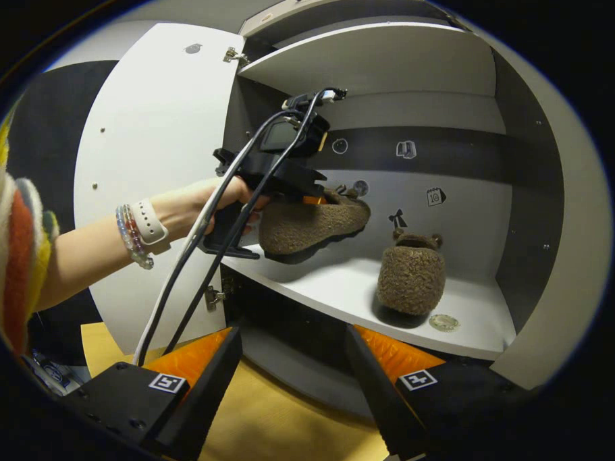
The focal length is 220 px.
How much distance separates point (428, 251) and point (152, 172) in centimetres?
38.5

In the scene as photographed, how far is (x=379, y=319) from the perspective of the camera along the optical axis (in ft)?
0.67

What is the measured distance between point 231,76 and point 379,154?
378mm

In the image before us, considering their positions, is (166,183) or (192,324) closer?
(166,183)

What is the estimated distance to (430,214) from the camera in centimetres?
38.8

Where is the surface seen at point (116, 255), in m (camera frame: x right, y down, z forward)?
(-0.165, 0.024, 0.130)

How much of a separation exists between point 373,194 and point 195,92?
440mm

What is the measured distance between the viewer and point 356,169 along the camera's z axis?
18.75 inches

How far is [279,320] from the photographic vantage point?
1.535ft

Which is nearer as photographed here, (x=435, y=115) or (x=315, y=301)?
(x=315, y=301)

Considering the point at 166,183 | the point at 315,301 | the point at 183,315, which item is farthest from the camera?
the point at 183,315

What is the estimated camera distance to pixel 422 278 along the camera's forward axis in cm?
17.2

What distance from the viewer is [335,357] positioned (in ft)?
1.14

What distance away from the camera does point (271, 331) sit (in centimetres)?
41.9

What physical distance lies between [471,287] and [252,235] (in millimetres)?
450

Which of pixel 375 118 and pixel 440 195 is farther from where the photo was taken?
pixel 375 118

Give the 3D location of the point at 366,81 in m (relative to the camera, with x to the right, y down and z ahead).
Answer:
(0.140, -0.381, 0.360)

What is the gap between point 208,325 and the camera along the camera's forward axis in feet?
1.22

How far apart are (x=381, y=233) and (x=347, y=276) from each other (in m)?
0.18

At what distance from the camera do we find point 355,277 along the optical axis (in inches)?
12.81

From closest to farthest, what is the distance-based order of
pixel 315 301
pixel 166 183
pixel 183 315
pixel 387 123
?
pixel 315 301 < pixel 166 183 < pixel 183 315 < pixel 387 123

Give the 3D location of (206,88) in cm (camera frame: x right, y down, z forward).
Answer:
(-18.3, -30.9, 28.9)

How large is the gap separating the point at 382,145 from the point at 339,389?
0.55 metres
